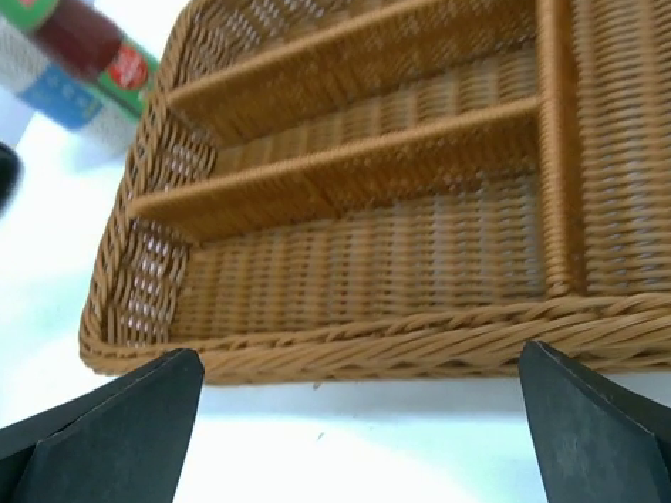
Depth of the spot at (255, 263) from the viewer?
35 centimeters

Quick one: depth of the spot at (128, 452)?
11 centimeters

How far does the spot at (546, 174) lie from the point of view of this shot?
20 centimeters

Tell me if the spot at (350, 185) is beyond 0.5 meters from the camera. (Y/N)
N

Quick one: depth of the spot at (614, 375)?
21 centimeters

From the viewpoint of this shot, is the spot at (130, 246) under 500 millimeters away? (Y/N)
Y

